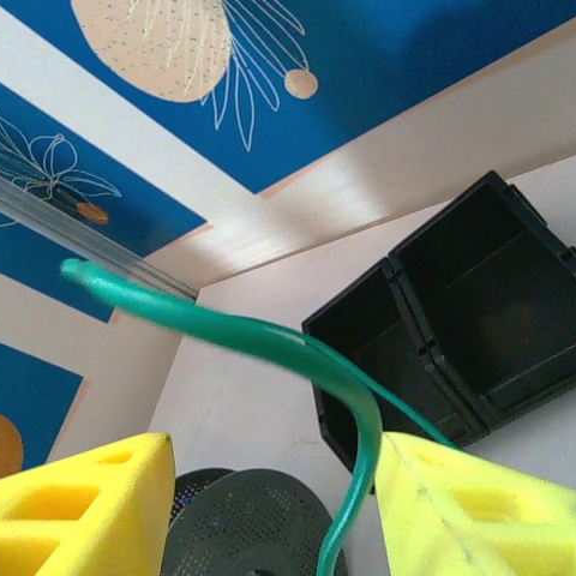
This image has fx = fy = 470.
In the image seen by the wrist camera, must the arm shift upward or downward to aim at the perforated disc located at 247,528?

Down

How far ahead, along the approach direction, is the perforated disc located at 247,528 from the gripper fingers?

Roughly 6.6 inches

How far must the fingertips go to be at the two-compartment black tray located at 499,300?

Roughly 15.7 inches

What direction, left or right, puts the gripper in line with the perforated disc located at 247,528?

Left

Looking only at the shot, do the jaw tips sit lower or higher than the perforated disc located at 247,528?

Higher

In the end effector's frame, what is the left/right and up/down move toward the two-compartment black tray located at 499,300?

Right 8.2 inches and down 5.2 inches

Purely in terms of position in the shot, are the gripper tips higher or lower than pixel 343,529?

Higher

